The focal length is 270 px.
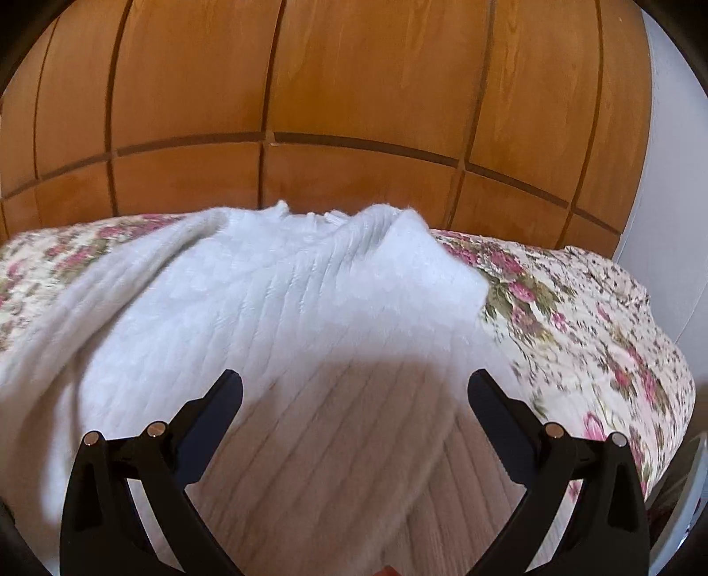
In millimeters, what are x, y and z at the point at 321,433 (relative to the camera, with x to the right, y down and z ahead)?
(-18, 74, 136)

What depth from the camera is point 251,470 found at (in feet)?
0.359

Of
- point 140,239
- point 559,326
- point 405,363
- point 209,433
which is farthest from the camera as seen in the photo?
point 559,326

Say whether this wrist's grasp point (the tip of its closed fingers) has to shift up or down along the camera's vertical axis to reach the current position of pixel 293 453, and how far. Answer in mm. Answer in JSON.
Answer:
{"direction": "down", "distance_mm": 45}

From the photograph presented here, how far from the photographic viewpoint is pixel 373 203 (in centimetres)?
52.1

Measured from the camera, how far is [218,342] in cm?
18.0

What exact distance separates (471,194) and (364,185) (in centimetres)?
23.5

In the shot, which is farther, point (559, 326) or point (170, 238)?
point (559, 326)

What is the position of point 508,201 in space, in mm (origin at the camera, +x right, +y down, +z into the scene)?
(359, -222, 535)

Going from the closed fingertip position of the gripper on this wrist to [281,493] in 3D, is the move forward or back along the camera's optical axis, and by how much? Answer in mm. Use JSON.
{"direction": "back", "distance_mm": 27}

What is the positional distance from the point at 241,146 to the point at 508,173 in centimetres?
55.8

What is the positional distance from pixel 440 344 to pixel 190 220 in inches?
12.45

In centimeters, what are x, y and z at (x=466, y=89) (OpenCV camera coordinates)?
(21.8, -40.3, 38.0)

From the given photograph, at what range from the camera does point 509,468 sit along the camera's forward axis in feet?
0.209

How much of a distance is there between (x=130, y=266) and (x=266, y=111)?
36.0 cm

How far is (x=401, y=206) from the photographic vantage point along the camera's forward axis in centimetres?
52.9

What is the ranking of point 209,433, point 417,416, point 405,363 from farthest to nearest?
point 405,363, point 417,416, point 209,433

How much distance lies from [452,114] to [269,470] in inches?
22.90

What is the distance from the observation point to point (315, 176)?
47.7cm

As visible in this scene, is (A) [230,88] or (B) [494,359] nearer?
(B) [494,359]

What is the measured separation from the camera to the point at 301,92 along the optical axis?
14.79 inches

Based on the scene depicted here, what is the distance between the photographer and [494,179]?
0.501 metres

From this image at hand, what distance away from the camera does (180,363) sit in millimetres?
158

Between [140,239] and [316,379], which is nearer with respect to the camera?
[316,379]

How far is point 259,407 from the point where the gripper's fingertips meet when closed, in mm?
64

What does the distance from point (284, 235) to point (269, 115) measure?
0.863 ft

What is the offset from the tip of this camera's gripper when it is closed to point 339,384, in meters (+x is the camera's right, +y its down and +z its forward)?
(-0.010, 0.018, 0.034)
